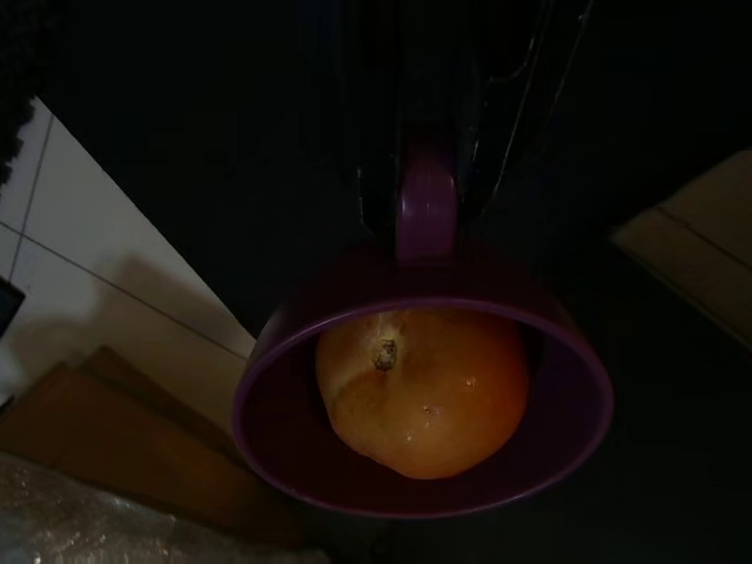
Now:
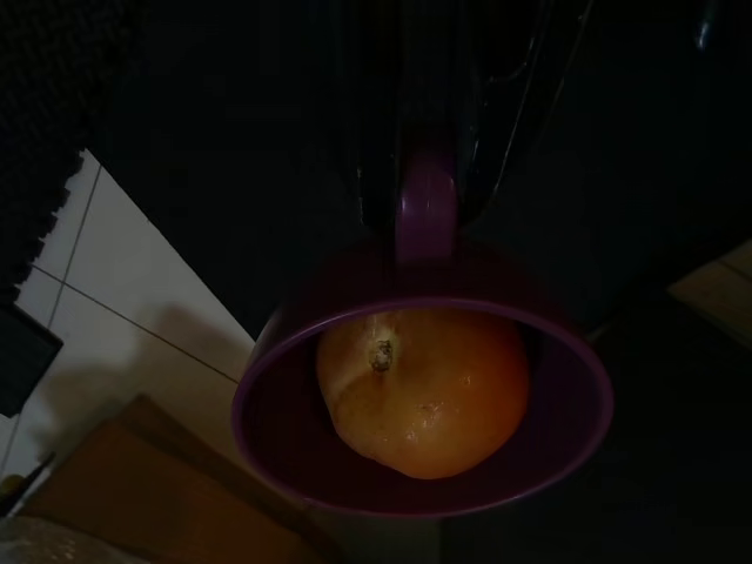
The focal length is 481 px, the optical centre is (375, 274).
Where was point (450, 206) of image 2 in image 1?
on the gripper
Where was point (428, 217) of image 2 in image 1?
on the gripper
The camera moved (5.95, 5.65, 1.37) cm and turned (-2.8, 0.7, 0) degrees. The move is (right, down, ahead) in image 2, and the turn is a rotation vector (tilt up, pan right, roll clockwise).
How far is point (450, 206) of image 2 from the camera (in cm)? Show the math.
Match in image 1: it moves with the camera, so can't triangulate
Depth ~ 7.5 cm
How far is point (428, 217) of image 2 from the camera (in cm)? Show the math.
Match in image 1: it moves with the camera, so can't triangulate
Depth ~ 7.6 cm
